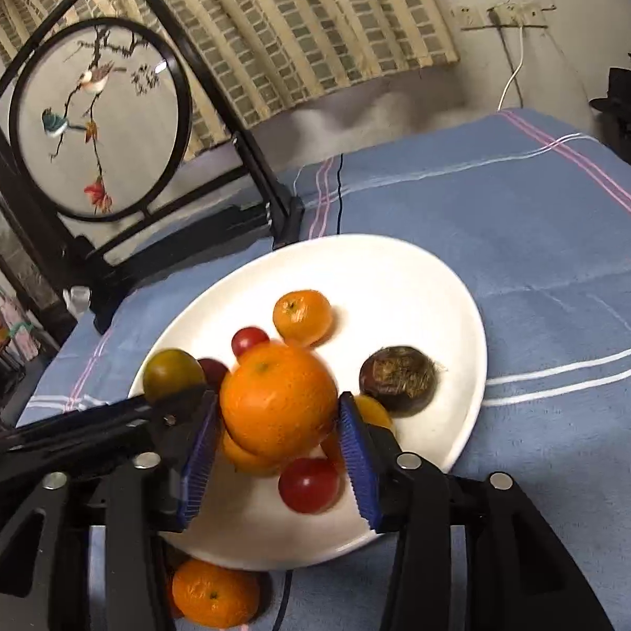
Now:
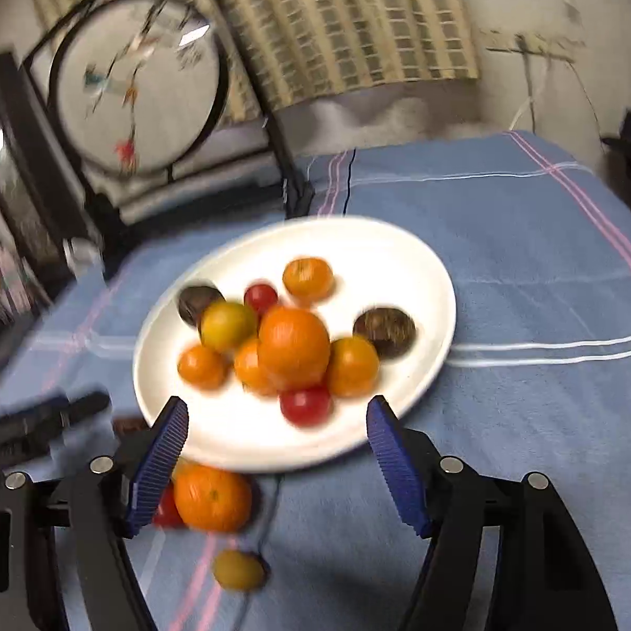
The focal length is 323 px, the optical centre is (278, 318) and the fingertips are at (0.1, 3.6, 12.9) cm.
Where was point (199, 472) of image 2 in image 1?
[197, 568]
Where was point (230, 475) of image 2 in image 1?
[231, 572]
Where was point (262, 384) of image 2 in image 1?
[254, 460]
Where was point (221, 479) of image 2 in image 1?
[221, 576]
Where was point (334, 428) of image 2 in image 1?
[346, 514]
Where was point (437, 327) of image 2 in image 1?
[465, 359]
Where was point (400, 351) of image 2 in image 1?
[420, 402]
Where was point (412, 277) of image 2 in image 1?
[426, 299]
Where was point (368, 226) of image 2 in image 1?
[367, 243]
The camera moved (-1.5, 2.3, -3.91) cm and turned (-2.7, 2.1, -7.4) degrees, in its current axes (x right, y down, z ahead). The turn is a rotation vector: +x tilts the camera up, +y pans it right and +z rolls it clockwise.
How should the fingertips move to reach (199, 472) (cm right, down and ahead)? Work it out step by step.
Same point in image 1: (197, 568)
Lens distortion: too large to triangulate
Depth ~ 15.8 cm
Right of the camera ~ -4.3 cm
Down from the camera ~ 8.5 cm
From the fingertips = (right, down, depth) - fingertips = (-4.3, 8.5, 15.8) - (0.1, 3.6, 12.9) = (-4.4, 4.9, 2.9) cm
Would closing now pinch that exact spot? no
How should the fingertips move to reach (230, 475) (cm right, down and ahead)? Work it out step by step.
Same point in image 1: (231, 572)
Lens distortion: too large to triangulate
Depth ~ 15.8 cm
Right of the camera ~ -2.6 cm
Down from the camera ~ 8.5 cm
From the fingertips = (right, down, depth) - fingertips = (-2.6, 8.5, 15.8) - (0.1, 3.6, 12.9) = (-2.7, 4.9, 2.9) cm
Would closing now pinch that exact spot? no
